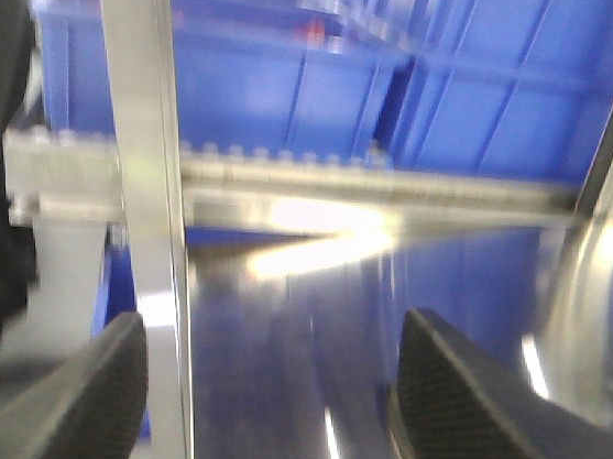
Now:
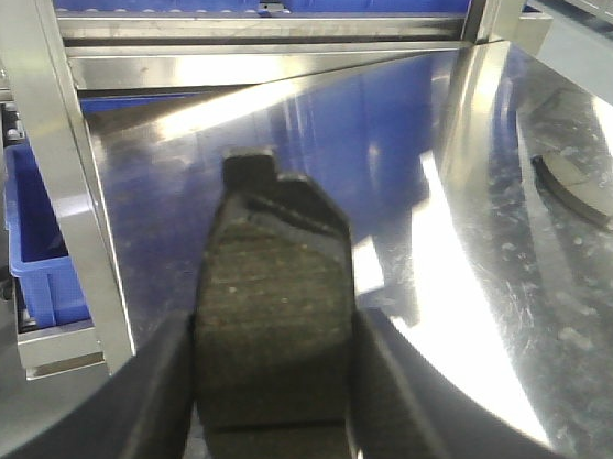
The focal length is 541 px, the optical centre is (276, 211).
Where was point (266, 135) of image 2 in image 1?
[357, 294]
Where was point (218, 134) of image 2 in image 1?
[311, 284]
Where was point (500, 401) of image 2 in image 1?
out of view
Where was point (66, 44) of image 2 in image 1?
[183, 180]
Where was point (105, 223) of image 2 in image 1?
[187, 366]
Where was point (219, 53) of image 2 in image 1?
[322, 202]
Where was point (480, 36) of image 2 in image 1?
[595, 213]
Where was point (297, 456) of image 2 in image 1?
out of view
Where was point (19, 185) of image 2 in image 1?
[113, 290]
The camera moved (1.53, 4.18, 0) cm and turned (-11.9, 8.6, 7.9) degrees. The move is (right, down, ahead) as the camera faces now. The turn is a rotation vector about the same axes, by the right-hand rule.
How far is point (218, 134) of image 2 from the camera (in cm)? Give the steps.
Same point in image 1: (311, 284)
Lens distortion: small
With the camera's turn undone = (311, 284) rotated by (11.9, -8.6, -7.9) degrees = (232, 171)
Shift in y = 171 - 134 = 37 px
Pixels from centre = 171 - 211 = -40 px
Depth = (focal length * move down - pixels from centre * move ahead) / shift = (541 * 4.18 - (-40) * 0) / 37 = (2261.38 - 0) / 37 = 2261.38 / 37 = 61.1 cm
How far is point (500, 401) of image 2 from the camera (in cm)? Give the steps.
Same point in image 1: out of view, so can't triangulate
Estimated depth ~ 37.4 cm
